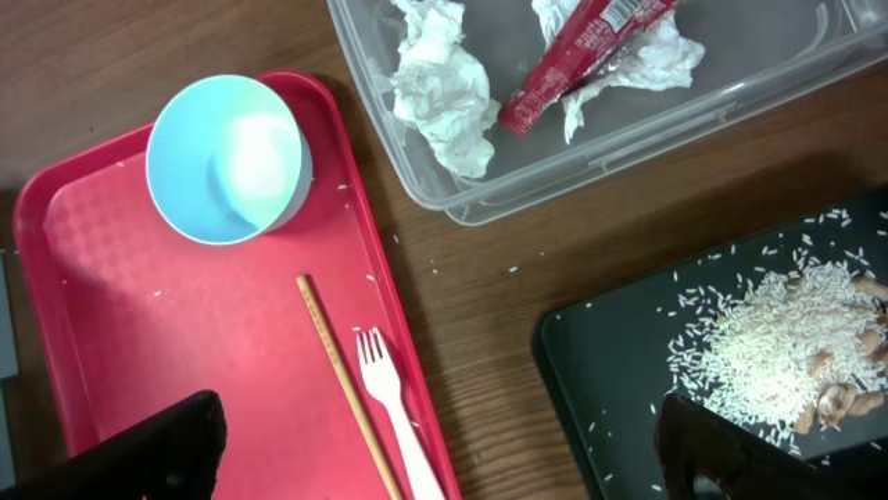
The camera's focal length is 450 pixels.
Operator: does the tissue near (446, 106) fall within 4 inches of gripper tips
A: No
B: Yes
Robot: A: No
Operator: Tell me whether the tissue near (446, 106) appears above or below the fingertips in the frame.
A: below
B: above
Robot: B: above
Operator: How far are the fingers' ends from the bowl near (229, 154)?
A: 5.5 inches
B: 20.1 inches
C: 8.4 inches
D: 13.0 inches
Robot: D: 13.0 inches
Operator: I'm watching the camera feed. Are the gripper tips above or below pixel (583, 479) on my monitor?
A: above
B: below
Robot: A: above
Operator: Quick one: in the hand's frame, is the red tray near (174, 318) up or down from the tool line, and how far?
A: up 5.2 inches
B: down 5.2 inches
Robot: B: down 5.2 inches
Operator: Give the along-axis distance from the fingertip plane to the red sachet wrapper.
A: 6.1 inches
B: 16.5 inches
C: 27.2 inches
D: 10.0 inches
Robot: D: 10.0 inches
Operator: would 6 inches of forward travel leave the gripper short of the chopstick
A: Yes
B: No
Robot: A: Yes
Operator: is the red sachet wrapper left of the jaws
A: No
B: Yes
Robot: A: No
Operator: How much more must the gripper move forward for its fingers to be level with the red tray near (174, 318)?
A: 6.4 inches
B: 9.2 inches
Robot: B: 9.2 inches
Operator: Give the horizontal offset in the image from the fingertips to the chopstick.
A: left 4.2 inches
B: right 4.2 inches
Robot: A: left 4.2 inches
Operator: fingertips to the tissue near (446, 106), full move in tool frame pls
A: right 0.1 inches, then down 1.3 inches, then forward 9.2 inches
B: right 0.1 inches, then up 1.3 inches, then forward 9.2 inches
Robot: B: right 0.1 inches, then up 1.3 inches, then forward 9.2 inches
